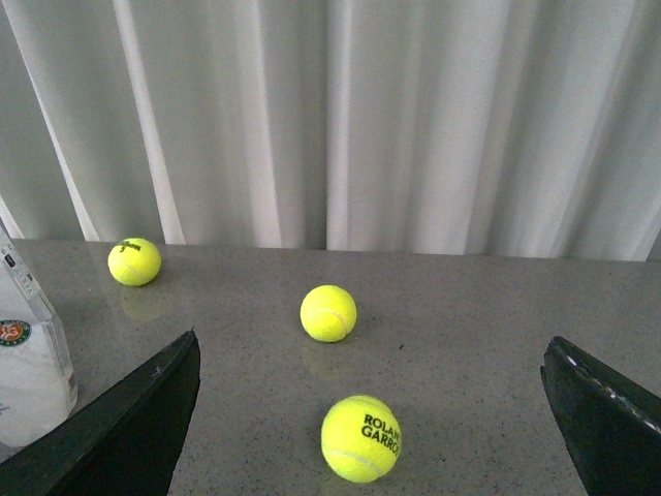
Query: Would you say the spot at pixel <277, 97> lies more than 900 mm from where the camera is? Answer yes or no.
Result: no
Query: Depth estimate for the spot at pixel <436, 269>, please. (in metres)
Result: 0.658 m from the camera.
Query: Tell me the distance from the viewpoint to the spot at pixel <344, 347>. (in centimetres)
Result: Somewhere near 49.5 cm.
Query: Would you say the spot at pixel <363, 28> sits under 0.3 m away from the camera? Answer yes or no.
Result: no
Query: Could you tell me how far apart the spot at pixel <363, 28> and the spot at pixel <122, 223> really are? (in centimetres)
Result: I get 50.8 cm.
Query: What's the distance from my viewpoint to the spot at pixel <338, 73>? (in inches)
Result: 21.7 in from the camera.
